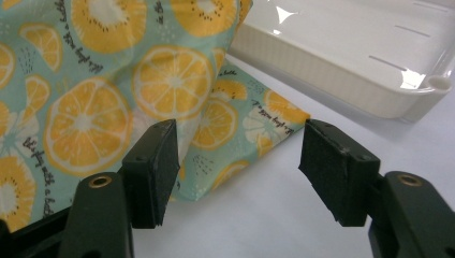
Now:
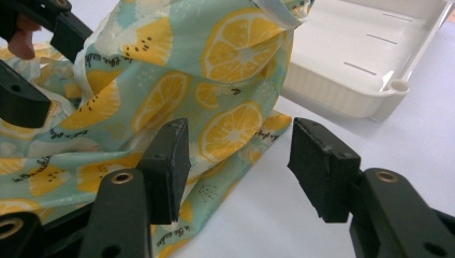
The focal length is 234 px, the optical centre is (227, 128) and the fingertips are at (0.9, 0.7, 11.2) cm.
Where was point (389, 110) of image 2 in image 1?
[423, 110]
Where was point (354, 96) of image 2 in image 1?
[384, 93]
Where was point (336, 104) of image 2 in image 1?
[361, 102]
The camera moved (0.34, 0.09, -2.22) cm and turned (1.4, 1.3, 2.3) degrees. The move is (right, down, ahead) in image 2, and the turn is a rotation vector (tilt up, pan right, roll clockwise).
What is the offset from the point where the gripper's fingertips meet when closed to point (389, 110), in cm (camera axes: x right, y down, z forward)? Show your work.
Same point in image 1: (423, 110)
Lens distortion: small
Corrected for the turn = (423, 110) rotated by (-1.4, -1.3, -2.3) degrees = (413, 108)
Parallax in x = 413 - 389 = 24 px
Pixels from centre = 413 - 227 = 186 px
Depth = (focal length × move right - pixels from centre × move ahead) / parallax = (234 × 0.34 - 186 × (-2.22)) / 24 = (79.56 - (-412.92)) / 24 = 492.48 / 24 = 20.5 cm
Right of the camera = (x - centre x) × depth / focal length = (389 - 227) × 20.5 / 234 = 14.2 cm
Down from the camera = (y - centre y) × depth / focal length = (110 - 128) × 20.5 / 234 = -1.6 cm
Offset = (right, down, depth) - fingertips = (14.2, -1.6, 20.5) - (0.9, 0.7, 11.2) = (13.3, -2.3, 9.3) cm
If I closed now, would that point be between the fingertips? no
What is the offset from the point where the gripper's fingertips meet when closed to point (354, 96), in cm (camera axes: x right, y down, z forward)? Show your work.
Same point in image 1: (384, 93)
Lens distortion: small
Corrected for the turn = (384, 93) rotated by (-1.4, -1.3, -2.3) degrees = (374, 93)
Parallax in x = 374 - 354 = 20 px
Pixels from centre = 374 - 227 = 147 px
Depth = (focal length × move right - pixels from centre × move ahead) / parallax = (234 × 0.34 - 147 × (-2.22)) / 20 = (79.56 - (-326.34)) / 20 = 405.9 / 20 = 20.3 cm
Right of the camera ≈ 11.2 cm
Down from the camera ≈ -2.8 cm
Offset = (right, down, depth) - fingertips = (11.2, -2.8, 20.3) - (0.9, 0.7, 11.2) = (10.3, -3.5, 9.1) cm
If I closed now, would that point be between the fingertips? no
